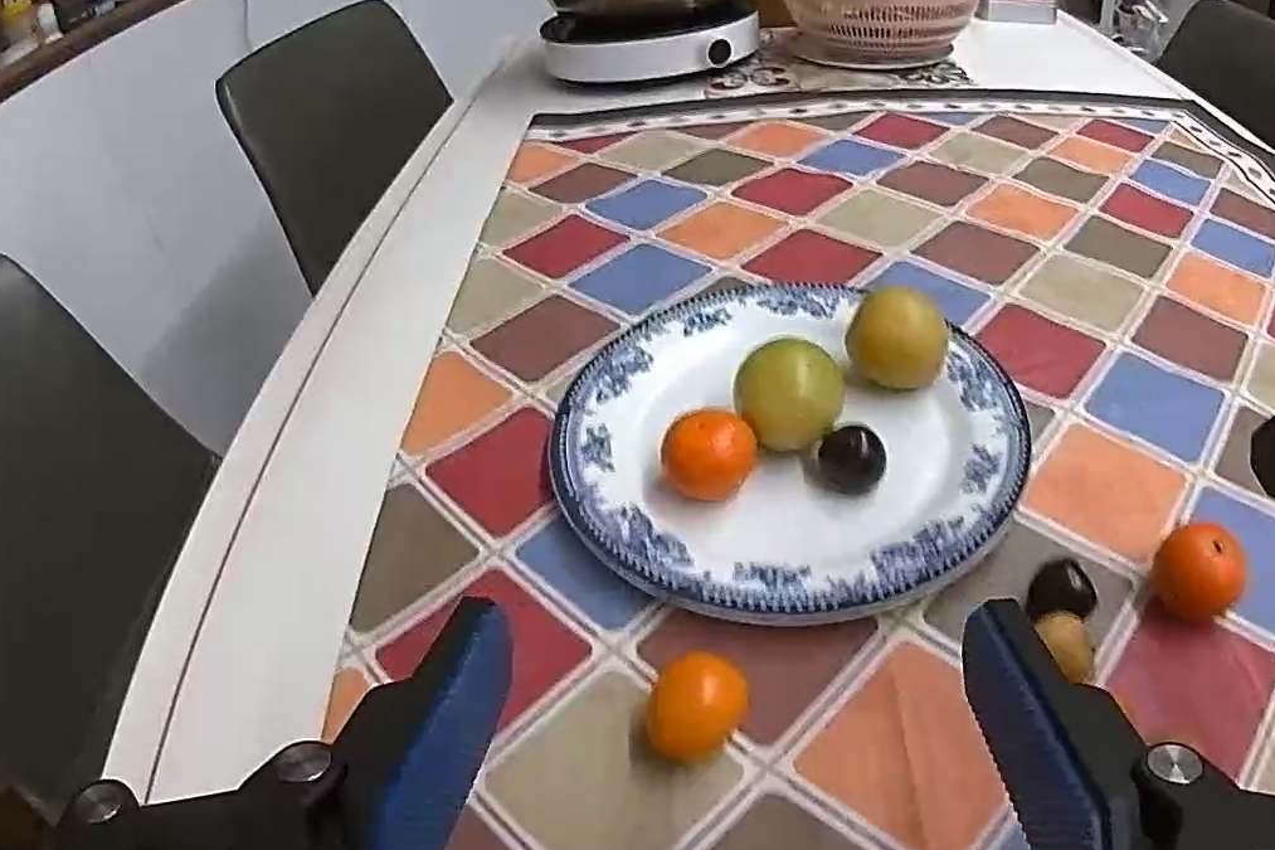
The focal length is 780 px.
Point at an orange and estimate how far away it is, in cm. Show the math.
Location: (707, 448)
Opposite edges: (661, 454), (755, 454)
Span in the image = 755 - 661 = 94 px
True span ~ 3.9 cm
Distance = focal length * true span / span in the image = 780 * 3.9 / 94 = 32.4 cm
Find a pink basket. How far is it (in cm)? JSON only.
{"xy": [875, 23], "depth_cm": 71.0}
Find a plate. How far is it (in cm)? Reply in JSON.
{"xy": [792, 552], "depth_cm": 30.5}
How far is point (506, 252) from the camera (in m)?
0.516
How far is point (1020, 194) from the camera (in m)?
0.539
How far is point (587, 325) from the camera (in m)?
0.441
